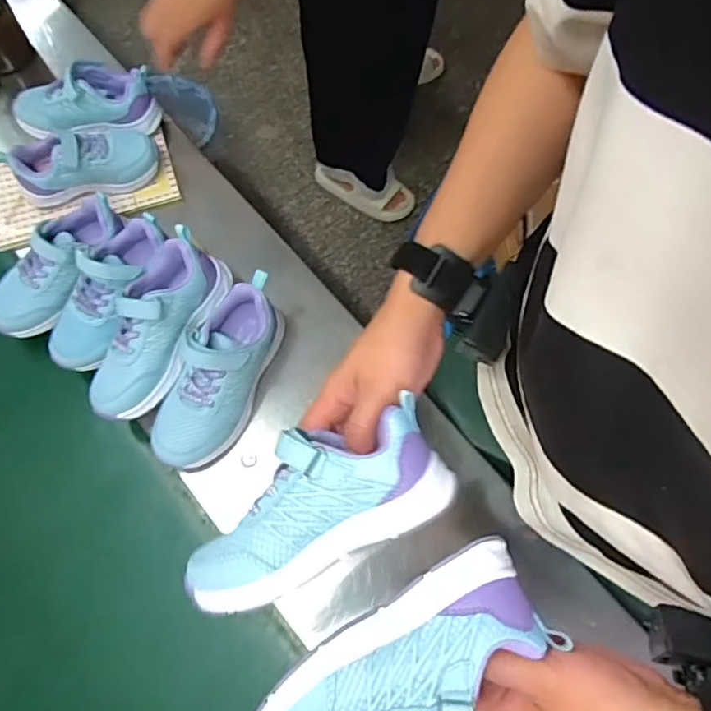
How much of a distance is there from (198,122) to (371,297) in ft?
1.903

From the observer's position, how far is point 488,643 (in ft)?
0.990

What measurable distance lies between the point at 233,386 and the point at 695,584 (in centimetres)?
38.8

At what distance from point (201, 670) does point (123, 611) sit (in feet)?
0.303

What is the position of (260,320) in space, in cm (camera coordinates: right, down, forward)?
(-9.4, -3.5, 56.4)

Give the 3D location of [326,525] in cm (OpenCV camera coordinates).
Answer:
(-1.7, 9.8, 33.4)

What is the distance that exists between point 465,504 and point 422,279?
1.218 ft

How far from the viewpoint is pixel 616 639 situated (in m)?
0.516

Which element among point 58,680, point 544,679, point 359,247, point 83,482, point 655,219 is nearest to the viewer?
point 655,219

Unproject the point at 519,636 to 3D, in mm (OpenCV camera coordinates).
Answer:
(86, 147, 308)

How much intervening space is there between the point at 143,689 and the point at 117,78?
65.0 cm

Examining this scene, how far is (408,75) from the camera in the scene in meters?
1.081

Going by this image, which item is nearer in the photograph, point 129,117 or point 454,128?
point 129,117

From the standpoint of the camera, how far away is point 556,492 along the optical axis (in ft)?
1.169

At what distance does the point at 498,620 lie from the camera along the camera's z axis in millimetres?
308

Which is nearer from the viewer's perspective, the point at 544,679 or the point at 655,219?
the point at 655,219

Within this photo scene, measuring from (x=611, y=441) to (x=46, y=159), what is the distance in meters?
0.629

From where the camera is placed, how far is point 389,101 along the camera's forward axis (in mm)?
1129

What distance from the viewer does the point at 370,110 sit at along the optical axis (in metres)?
1.136

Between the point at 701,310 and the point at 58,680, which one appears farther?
the point at 58,680

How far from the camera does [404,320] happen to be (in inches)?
14.92

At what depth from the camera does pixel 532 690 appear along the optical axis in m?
0.310

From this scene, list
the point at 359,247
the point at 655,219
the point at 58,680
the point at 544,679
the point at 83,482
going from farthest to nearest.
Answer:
the point at 359,247
the point at 83,482
the point at 58,680
the point at 544,679
the point at 655,219
